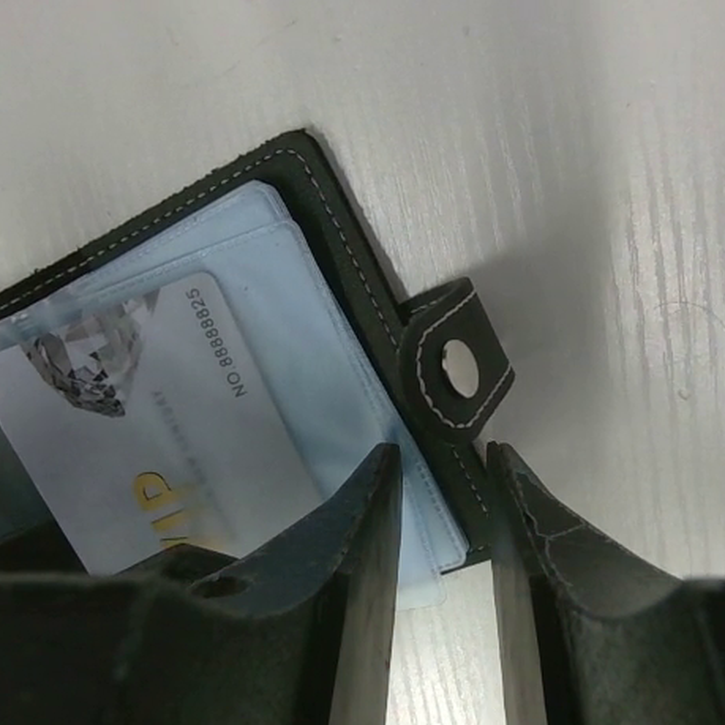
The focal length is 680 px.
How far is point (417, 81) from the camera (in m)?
0.131
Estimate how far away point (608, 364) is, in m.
0.144
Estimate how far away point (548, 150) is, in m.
0.132
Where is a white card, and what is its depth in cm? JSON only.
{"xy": [130, 400], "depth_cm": 15.5}
